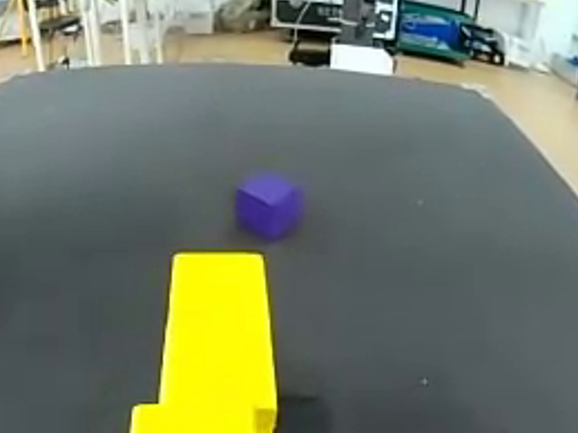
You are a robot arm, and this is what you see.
Question: Would you say the spot at pixel (x=39, y=114) is behind the spot at pixel (x=418, y=72), depth-wise, from the camera's view?
Answer: no

Question: In this picture, how far from the camera is the spot at pixel (x=547, y=409), in cm? Digits only.
Answer: 21.3

Question: Am I right that the spot at pixel (x=351, y=43) is closer to the camera than the spot at pixel (x=478, y=97), or not?
Answer: no

Question: How far apart are the spot at pixel (x=547, y=409) and the spot at pixel (x=39, y=114) in real space, point to point, in cm? Digits only.
Answer: 52.6

Question: What's the range from the camera to the spot at pixel (x=492, y=119), in cm? Digits only.
Answer: 53.8

Question: I want to know how far the spot at pixel (x=409, y=81) is from the camera. Use cm. Digits only.
Answer: 61.0

